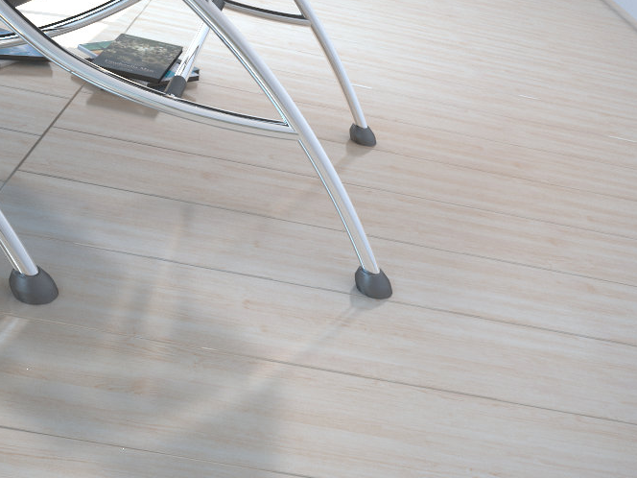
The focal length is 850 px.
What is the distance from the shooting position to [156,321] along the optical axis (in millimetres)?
1446

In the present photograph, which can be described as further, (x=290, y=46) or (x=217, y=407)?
(x=290, y=46)

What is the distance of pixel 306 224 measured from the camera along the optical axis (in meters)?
1.86

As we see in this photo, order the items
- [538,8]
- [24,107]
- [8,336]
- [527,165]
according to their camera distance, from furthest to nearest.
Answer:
1. [538,8]
2. [527,165]
3. [24,107]
4. [8,336]

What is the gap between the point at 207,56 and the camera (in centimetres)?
270

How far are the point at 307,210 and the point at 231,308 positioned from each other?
454 millimetres

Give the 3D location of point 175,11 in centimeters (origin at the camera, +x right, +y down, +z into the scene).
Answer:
(-52, -82, 306)

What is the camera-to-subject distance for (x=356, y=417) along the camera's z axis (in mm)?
1334

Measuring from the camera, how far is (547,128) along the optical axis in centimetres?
276

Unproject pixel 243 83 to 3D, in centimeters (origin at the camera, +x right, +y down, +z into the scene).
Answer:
(-23, -46, 254)

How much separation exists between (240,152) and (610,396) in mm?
1056

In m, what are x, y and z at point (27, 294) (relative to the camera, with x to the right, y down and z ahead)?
(-0.48, 0.09, 1.41)

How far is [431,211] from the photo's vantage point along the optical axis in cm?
204

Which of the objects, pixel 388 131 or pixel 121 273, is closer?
pixel 121 273

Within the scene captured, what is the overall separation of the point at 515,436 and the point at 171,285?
0.65m

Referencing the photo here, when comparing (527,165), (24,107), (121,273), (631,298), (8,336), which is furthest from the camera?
(527,165)

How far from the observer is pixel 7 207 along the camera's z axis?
1.66 meters

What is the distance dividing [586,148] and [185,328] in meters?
1.68

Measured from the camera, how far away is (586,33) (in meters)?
4.15

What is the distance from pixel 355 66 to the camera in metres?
2.92

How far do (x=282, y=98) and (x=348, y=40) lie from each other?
1.79m

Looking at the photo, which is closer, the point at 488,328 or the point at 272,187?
the point at 488,328

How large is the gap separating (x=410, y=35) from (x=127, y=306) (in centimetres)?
230
